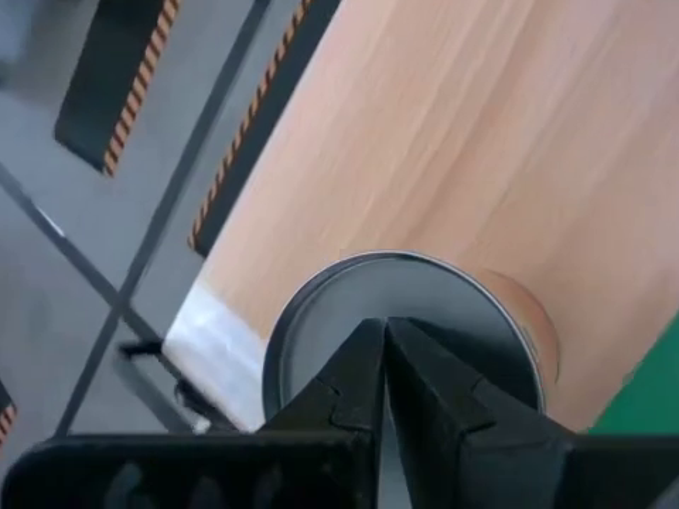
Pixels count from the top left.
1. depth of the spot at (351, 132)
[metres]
around 0.221 metres
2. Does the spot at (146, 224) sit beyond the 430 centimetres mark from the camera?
nope
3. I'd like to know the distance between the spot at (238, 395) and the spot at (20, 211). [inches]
around 94.4 inches
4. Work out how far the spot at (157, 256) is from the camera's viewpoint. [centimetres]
around 169.5 centimetres
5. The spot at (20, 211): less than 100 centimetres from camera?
nope
